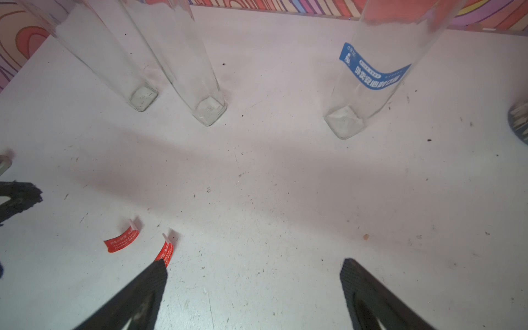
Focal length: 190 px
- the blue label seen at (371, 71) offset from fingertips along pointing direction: 14 cm
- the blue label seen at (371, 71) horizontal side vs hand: Right
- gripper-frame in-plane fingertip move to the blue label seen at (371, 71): 11 cm right; 8 cm up
